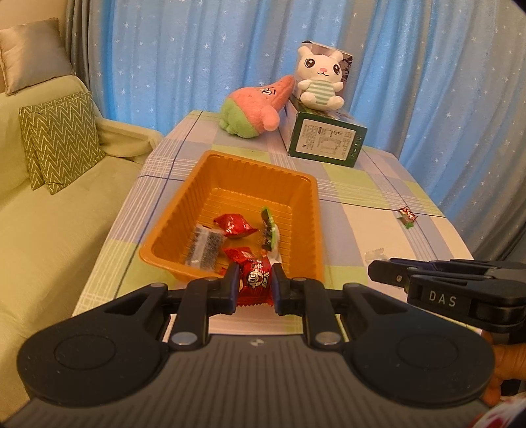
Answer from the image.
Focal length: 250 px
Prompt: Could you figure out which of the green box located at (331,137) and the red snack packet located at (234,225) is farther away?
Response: the green box

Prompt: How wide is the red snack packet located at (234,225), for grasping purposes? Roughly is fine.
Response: 5 cm

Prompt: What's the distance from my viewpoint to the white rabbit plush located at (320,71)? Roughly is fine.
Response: 54 cm

